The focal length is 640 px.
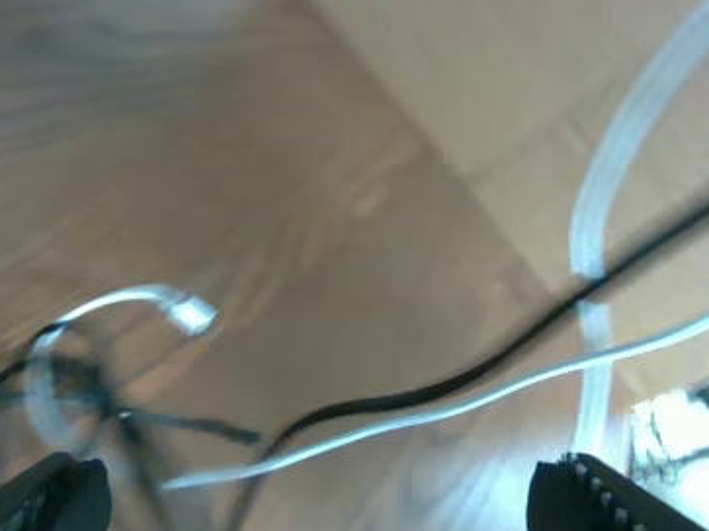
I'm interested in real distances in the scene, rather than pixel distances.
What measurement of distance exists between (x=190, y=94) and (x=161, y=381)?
29.2 cm

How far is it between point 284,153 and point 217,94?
0.086 metres

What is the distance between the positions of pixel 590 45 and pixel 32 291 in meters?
0.672

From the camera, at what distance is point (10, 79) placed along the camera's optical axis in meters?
0.449

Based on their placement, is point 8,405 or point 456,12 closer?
point 8,405

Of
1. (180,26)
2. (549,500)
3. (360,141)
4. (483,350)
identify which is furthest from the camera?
(360,141)

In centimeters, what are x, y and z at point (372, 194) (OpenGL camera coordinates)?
(1.8, 8.0, -71.5)

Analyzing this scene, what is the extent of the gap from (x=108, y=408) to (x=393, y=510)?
0.788 feet

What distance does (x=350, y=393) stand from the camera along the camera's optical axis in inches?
20.94

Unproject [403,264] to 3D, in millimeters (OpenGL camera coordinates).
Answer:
(51, 1, -686)

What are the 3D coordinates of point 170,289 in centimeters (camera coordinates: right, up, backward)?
(-13.4, -1.8, -45.4)

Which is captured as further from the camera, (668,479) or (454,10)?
(668,479)

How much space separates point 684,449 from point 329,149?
9.470 ft

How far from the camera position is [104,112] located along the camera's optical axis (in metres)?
0.498

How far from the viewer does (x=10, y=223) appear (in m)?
0.393

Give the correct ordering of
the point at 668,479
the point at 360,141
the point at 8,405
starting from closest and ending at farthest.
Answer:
1. the point at 8,405
2. the point at 360,141
3. the point at 668,479

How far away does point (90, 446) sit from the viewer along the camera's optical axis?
0.359 m

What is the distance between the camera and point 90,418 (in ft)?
1.204

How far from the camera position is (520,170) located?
0.858m

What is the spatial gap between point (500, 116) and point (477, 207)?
0.421 feet

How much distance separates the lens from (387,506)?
495mm

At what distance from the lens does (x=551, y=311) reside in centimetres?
88.1
